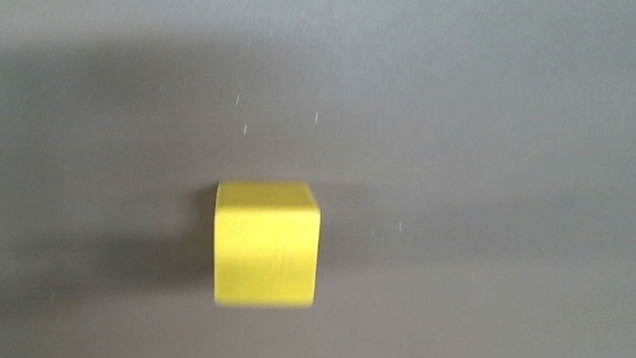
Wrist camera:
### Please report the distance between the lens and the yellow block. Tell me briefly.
It's about 22.5 cm away.

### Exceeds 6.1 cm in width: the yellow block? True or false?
False

